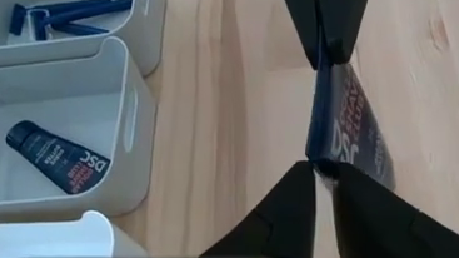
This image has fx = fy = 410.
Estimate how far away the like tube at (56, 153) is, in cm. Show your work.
Physical size: about 3.7 cm
Endpoints: (45, 176), (64, 138)
Size in pixels = sqrt((64 - 45)^2 + (176 - 138)^2) = 42 px
Distance = focal length * physical size / size in pixels = 410 * 3.7 / 42 = 36.1 cm
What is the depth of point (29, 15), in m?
0.45
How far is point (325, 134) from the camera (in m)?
0.10
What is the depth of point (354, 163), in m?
0.11
